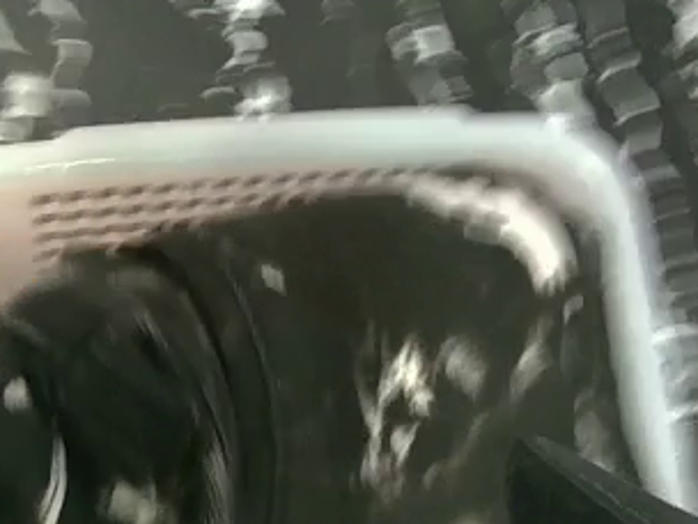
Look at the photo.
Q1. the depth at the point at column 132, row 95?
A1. The camera is 40.6 cm from the point at column 132, row 95.

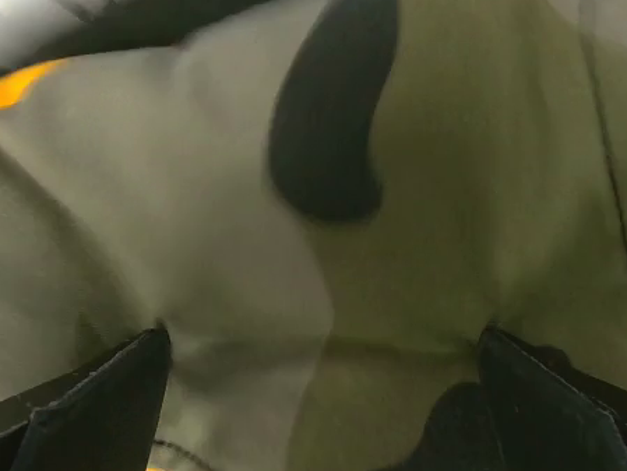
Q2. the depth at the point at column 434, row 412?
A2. The camera is 13.5 cm from the point at column 434, row 412.

